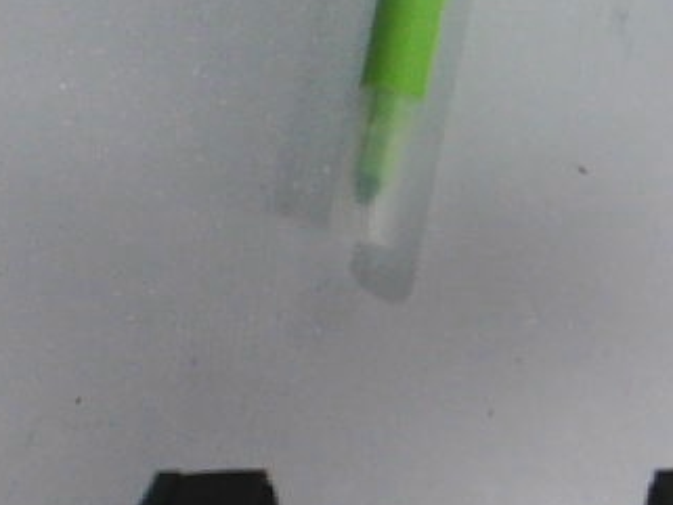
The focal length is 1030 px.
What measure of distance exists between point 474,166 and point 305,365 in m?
0.063

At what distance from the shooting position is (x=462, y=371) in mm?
245

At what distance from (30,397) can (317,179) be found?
0.087 metres

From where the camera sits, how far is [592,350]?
0.242 meters

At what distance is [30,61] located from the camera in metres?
0.264

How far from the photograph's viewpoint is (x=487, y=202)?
24.8cm

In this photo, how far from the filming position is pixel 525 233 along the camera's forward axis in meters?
0.246

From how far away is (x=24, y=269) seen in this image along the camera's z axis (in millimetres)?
260

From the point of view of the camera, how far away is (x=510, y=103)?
9.80 inches

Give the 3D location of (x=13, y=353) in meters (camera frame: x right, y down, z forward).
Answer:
(-0.077, 0.024, 0.259)

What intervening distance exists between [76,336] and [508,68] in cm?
12.3

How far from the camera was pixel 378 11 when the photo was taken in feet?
0.824

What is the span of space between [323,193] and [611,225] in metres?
0.070

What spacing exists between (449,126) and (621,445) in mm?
87

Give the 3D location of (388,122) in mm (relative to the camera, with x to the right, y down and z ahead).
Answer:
(13, -32, 252)

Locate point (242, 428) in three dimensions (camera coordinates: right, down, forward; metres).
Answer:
(-0.022, 0.042, 0.250)

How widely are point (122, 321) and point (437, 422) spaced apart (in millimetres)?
80

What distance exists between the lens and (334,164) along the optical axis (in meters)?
0.253
